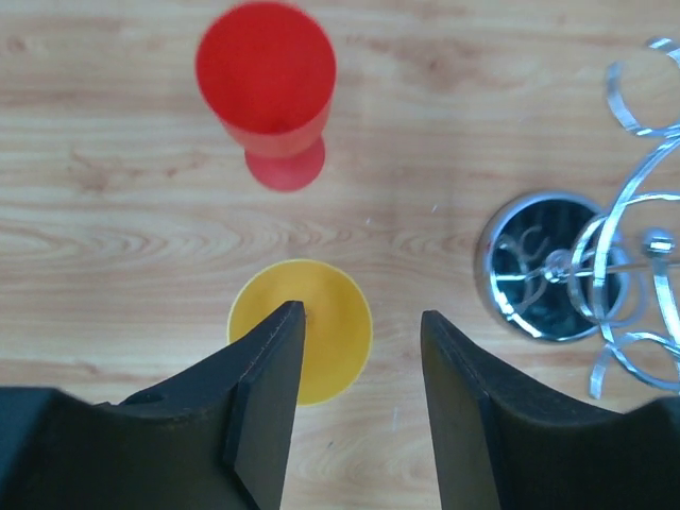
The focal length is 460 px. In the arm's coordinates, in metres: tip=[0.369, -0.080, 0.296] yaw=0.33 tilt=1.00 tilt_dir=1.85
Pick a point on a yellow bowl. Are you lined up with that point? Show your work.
Yellow bowl: pixel (303, 281)
Going straight down, the gripper lands at: (347, 316)
Gap right in the image ≈ -0.026 m
Gap up in the image ≈ 0.020 m
Image right, in the arm's axes = (cos(yaw), sin(yaw)) = (cos(0.33), sin(0.33)) = (0.946, 0.324)
Image up, in the arm's axes = (-sin(yaw), cos(yaw)) = (-0.324, 0.946)
Move = gap right × image right + gap up × image up = -0.026 × (0.946, 0.324) + 0.020 × (-0.324, 0.946) = (-0.031, 0.010) m
Goal = tip + move = (0.369, -0.080) + (-0.031, 0.010) = (0.338, -0.070) m
Length of the move = √((-0.031)² + 0.010²) = 0.033 m
Lined up (within 0.02 m)? 0.033 ≥ 0.02, so no
